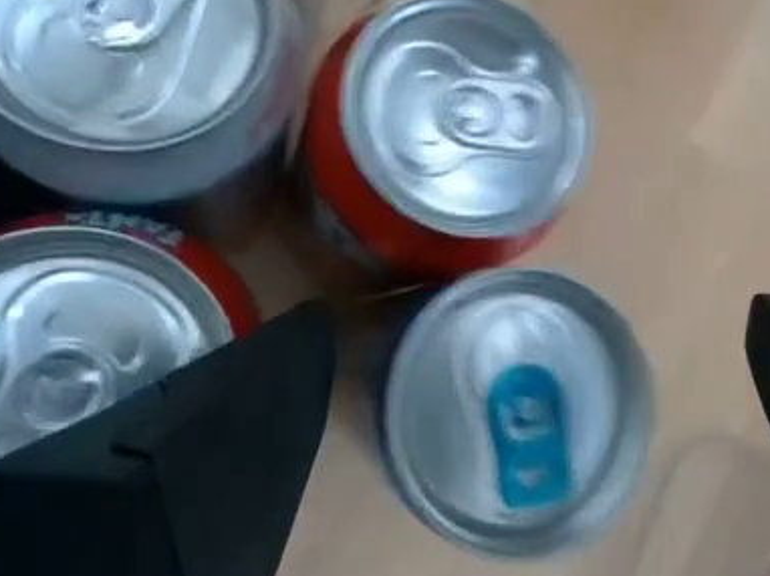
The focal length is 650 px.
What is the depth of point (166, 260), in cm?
11.3
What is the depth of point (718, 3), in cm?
32.0
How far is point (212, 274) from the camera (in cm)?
11.9
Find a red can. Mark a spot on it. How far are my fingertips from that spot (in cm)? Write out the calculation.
Where the fingertips would meet: at (547, 340), depth ≈ 10.9 cm
Red can: at (450, 115), depth ≈ 13.4 cm
Forward = object depth - fingertip depth = 13.4 - 10.9 = 2.5 cm
Right of the fingertips ≈ -1.7 cm
Down from the fingertips ≈ -4.2 cm
Straight-line distance = √(forward² + right² + down²) = √(2.5² + (-1.7)² + (-4.2)²) = 5.2 cm
